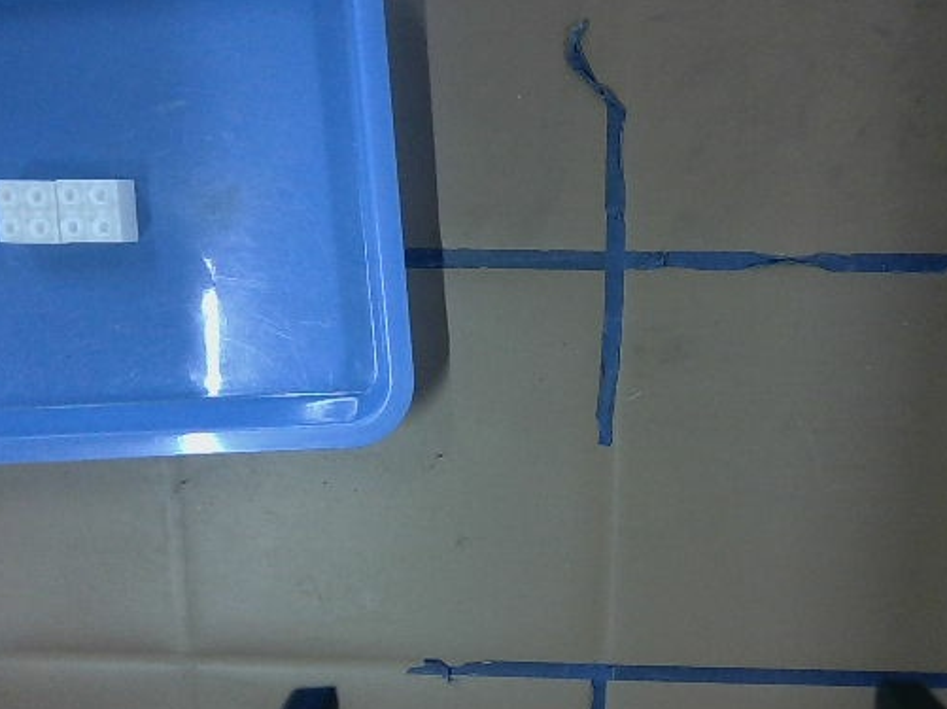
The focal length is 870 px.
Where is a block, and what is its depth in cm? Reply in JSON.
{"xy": [27, 207], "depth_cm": 44.5}
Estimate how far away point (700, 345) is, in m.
0.47
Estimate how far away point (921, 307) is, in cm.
46.2
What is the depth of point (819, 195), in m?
0.45
